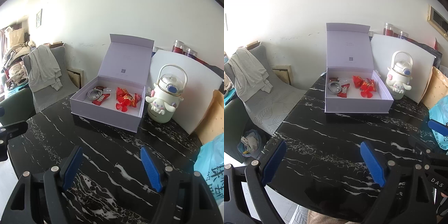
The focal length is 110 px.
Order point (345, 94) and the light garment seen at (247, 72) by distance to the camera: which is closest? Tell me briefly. Point (345, 94) is closer to the camera.
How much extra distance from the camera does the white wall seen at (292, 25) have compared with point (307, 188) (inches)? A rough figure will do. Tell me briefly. Close to 15 in.
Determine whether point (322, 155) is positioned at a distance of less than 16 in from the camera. Yep
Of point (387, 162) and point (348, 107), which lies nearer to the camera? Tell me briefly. The closer one is point (387, 162).
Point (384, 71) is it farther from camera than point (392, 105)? Yep
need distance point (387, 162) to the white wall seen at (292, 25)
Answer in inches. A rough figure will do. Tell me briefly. They're about 37 in apart.
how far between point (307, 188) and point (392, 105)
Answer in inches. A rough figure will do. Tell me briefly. It comes to 16 in.
